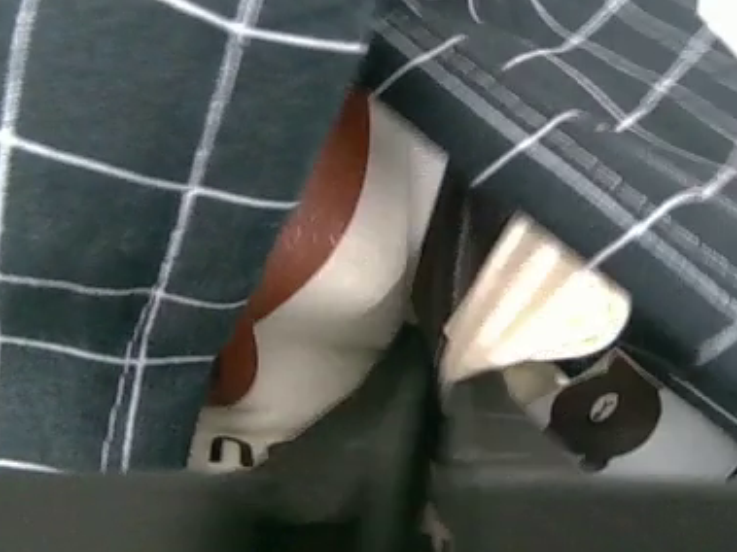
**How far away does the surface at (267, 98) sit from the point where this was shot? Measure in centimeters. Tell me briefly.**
Measured from the camera, the surface at (267, 98) is 8.7cm away.

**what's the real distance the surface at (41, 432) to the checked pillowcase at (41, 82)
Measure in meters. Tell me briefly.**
The distance separating the surface at (41, 432) and the checked pillowcase at (41, 82) is roughly 0.044m.

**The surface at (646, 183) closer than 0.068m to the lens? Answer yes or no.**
No

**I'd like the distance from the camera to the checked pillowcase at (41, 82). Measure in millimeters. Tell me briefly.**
The checked pillowcase at (41, 82) is at a depth of 84mm.

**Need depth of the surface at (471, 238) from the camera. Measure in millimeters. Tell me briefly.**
The camera is separated from the surface at (471, 238) by 108mm.

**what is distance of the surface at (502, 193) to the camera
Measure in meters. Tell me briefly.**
Along the camera's viewing axis, the surface at (502, 193) is 0.099m out.

